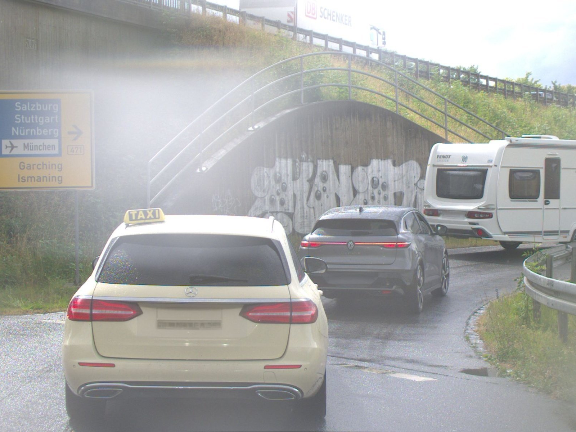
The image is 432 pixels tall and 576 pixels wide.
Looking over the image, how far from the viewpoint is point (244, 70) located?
106ft

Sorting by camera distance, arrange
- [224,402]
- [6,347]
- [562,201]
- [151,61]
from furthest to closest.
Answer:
[151,61], [562,201], [6,347], [224,402]

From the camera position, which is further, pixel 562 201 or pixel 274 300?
pixel 562 201

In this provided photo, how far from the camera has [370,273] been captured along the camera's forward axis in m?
16.9

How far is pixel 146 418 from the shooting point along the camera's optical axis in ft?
25.4

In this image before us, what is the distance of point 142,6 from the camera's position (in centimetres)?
3218

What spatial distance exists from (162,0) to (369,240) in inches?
712

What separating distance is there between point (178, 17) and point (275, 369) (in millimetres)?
26406

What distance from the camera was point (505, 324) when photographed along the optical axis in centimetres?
1491

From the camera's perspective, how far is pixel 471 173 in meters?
28.2

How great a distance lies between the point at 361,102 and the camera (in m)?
31.2

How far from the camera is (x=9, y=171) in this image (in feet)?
72.5

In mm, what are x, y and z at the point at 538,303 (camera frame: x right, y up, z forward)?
(3087, -1073, 15243)

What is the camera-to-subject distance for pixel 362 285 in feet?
55.2

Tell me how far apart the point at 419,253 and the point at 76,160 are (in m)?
7.81

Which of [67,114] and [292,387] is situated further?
[67,114]

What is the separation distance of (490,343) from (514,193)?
42.4ft

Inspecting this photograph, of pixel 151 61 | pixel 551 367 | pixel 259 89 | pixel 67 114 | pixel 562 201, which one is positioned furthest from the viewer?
pixel 151 61

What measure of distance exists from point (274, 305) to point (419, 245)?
31.1 feet

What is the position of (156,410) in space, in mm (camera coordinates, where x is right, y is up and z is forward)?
(-828, -1216, 7762)

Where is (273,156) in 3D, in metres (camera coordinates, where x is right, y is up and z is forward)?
(-0.34, 1.38, 28.65)

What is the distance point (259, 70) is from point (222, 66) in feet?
5.09

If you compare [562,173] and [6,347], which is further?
[562,173]
